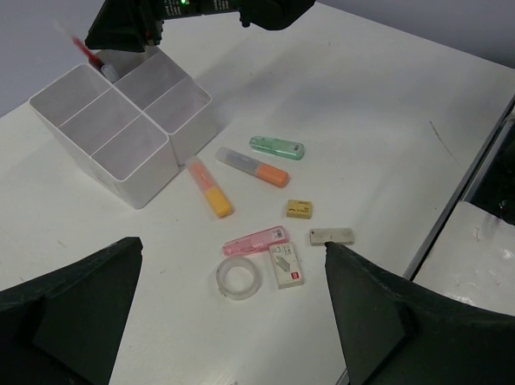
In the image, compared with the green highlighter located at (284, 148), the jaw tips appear lower.
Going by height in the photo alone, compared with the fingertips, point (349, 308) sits lower.
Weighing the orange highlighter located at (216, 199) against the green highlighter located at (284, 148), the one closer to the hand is the orange highlighter.
